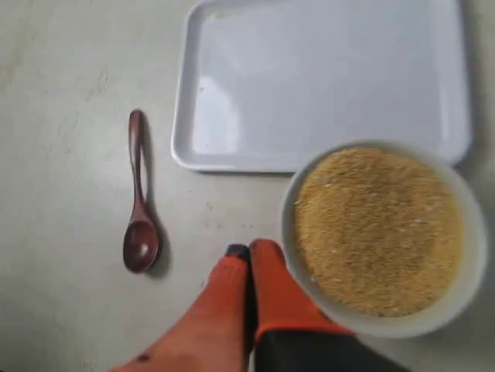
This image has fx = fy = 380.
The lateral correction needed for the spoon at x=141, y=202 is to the left.
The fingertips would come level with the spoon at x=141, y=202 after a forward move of 246 millimetres.
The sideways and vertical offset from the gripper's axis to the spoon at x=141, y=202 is 104 millimetres left and 90 millimetres down.
